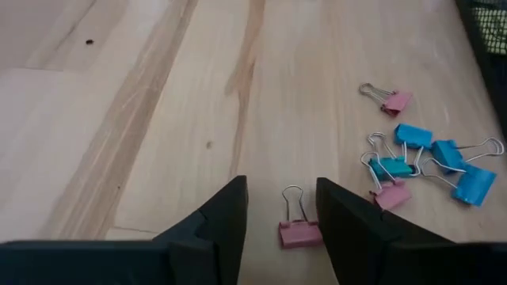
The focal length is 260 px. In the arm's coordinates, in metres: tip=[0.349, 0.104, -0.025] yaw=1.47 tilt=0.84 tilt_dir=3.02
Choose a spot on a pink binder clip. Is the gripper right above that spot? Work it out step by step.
Pink binder clip: at (299, 232)
Going straight down, the gripper lands at: (279, 187)
Offset right in the image ~ 0.007 m
Offset up in the image ~ -0.018 m
Image right, in the arm's axes = (cos(yaw), sin(yaw)) = (cos(1.47), sin(1.47)) = (0.101, 0.995)
Image up, in the arm's axes = (-sin(yaw), cos(yaw)) = (-0.995, 0.101)
Move = offset right * image right + offset up * image up = 0.007 * (0.101, 0.995) + (-0.018) * (-0.995, 0.101) = (0.019, 0.005) m
New position = tip + move = (0.349, 0.104) + (0.019, 0.005) = (0.368, 0.109) m
Length of the move = sqrt(0.019**2 + 0.005**2) = 0.01965 m
Lined up (within 0.02 m)? 0.01965 < 0.02, so yes
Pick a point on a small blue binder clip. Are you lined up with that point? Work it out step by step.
Small blue binder clip: at (476, 180)
Going straight down, the gripper lands at: (279, 187)
Offset right in the image ~ 0.082 m
Offset up in the image ~ 0.002 m
Image right, in the arm's axes = (cos(yaw), sin(yaw)) = (cos(1.47), sin(1.47)) = (0.101, 0.995)
Image up, in the arm's axes = (-sin(yaw), cos(yaw)) = (-0.995, 0.101)
Move = offset right * image right + offset up * image up = 0.082 * (0.101, 0.995) + 0.002 * (-0.995, 0.101) = (0.006, 0.082) m
New position = tip + move = (0.349, 0.104) + (0.006, 0.082) = (0.355, 0.186) m
Length of the move = sqrt(0.006**2 + 0.082**2) = 0.082 m
Lined up (within 0.02 m)? 0.082 >= 0.02, so no
